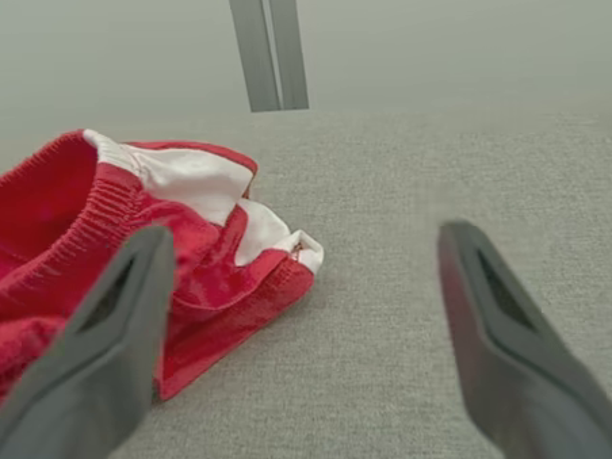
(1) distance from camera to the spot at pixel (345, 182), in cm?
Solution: 39.2cm.
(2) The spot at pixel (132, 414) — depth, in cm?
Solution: 8.7cm.
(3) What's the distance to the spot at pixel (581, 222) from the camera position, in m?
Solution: 0.333m.
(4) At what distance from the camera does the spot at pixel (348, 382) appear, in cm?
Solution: 26.6cm.
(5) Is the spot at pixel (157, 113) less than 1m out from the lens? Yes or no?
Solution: Yes.
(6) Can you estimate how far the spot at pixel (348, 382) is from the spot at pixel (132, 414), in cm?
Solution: 18.7cm.
